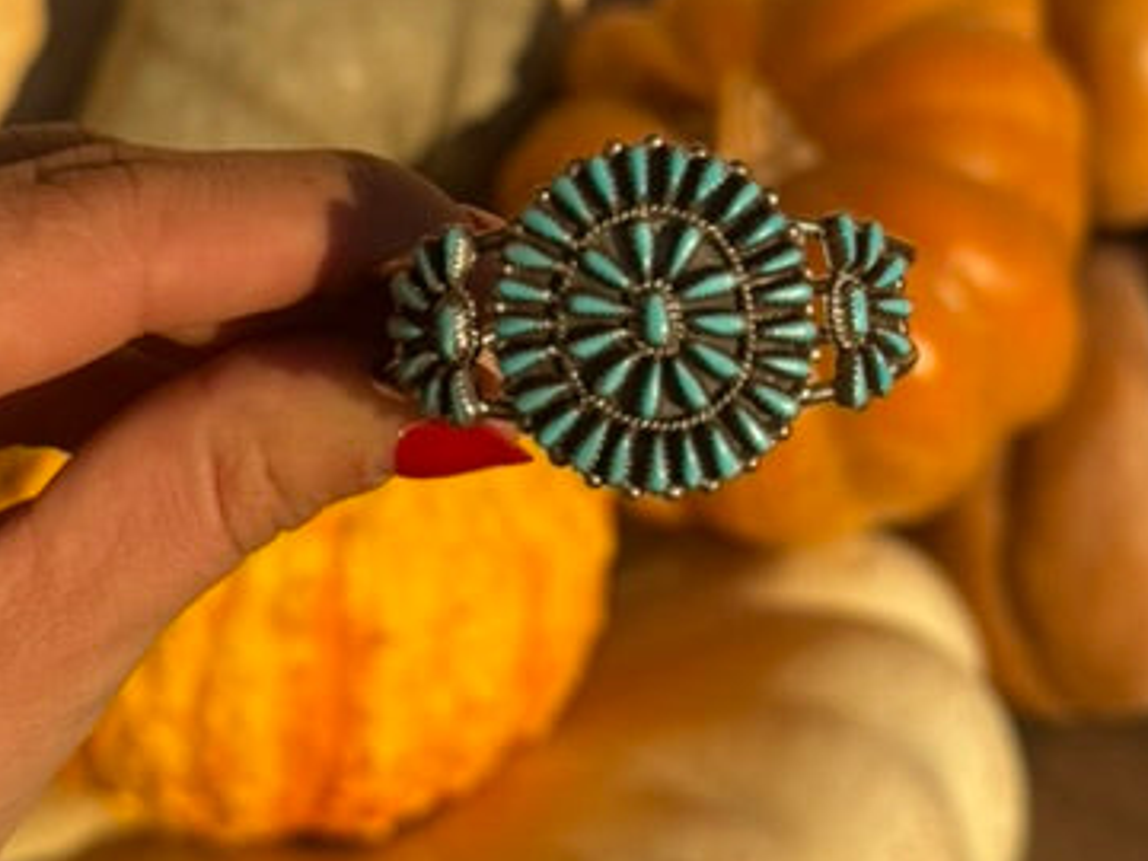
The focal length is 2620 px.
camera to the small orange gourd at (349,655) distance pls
The camera is 650 millimetres from the small orange gourd at (349,655).

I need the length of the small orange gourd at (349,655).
143 millimetres, roughly.

